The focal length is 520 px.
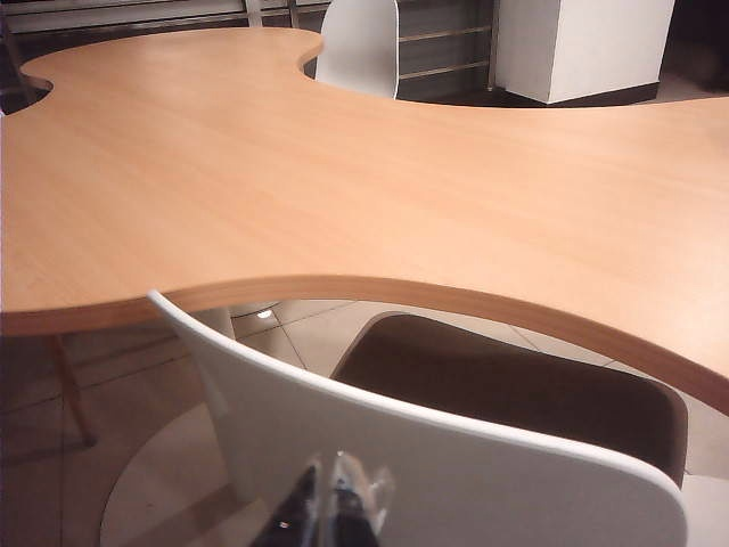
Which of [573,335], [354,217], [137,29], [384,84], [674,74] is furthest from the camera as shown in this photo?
[674,74]

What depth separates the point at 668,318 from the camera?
0.34 meters

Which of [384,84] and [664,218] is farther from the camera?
[384,84]

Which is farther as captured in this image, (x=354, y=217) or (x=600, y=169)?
(x=600, y=169)

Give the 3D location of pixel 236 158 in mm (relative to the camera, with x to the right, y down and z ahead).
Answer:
(-172, -145, 648)

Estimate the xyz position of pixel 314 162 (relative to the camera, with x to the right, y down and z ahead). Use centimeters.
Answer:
(-7.1, -13.5, 62.1)

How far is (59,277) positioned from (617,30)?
3.52 meters

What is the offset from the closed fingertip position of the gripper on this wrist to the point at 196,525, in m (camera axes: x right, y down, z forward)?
(-0.348, 0.467, 0.952)

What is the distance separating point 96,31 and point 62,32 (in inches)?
5.93

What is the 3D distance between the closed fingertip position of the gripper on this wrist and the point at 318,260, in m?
0.34

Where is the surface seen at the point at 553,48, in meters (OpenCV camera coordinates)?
(1.058, -1.341, 3.077)

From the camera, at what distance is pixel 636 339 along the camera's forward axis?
32.7 centimetres

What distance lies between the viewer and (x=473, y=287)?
380 mm

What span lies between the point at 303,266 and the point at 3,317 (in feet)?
0.74

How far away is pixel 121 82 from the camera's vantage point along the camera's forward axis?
1.08m

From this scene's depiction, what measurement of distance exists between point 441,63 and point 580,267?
10.690 feet

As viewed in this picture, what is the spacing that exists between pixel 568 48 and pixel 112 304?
327.6 cm

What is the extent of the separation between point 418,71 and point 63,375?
8.887 feet

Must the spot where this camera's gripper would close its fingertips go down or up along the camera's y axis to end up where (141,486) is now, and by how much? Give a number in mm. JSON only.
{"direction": "down", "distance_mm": 424}

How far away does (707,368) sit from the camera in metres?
0.30

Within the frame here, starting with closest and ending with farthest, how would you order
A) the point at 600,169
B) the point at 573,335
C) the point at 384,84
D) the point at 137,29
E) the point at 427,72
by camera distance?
the point at 573,335 < the point at 600,169 < the point at 384,84 < the point at 137,29 < the point at 427,72

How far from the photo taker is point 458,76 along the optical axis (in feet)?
11.28

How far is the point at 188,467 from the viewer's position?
3.834ft

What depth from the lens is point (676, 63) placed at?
4035 millimetres

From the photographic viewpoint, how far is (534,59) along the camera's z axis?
10.565 ft

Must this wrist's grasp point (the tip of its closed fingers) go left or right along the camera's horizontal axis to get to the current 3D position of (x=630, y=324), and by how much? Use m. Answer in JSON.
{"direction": "right", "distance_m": 0.175}
